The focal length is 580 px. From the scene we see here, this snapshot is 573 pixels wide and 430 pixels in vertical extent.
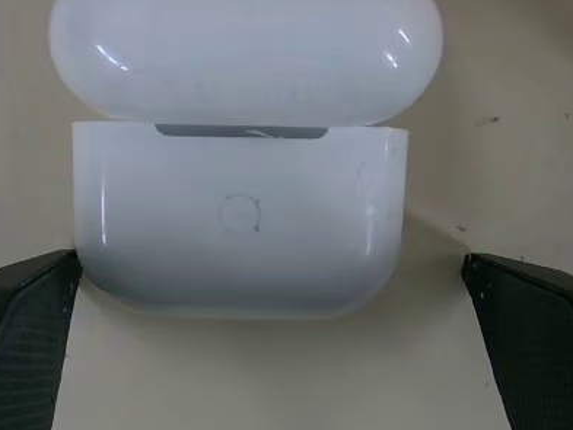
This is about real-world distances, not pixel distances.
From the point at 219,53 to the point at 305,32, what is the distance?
0.034 feet

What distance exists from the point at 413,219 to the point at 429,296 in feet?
0.044

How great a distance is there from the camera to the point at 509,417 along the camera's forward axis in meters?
0.086

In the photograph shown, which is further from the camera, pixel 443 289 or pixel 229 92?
pixel 443 289

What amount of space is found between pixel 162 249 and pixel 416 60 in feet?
0.141

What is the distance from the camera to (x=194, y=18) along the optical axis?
0.223ft

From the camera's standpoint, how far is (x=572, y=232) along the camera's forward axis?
4.02 inches

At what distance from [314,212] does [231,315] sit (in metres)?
0.021

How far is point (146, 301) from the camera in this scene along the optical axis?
8.6 centimetres

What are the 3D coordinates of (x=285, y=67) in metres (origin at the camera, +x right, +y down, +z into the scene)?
(0.000, -0.017, 0.069)

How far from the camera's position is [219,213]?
0.082 metres

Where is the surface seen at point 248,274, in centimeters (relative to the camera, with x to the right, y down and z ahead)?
(-0.6, 0.9, 8.4)

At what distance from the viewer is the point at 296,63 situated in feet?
0.226

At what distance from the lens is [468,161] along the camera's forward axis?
0.100 metres

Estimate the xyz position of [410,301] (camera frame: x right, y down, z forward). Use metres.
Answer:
(0.021, 0.015, 0.099)

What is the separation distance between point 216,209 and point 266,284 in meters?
0.013

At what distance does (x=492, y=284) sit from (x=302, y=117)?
0.133ft

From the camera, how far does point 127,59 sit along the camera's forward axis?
68mm

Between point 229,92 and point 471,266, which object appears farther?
point 471,266

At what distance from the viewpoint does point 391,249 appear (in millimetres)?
87

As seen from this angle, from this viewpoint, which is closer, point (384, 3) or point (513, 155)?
point (384, 3)
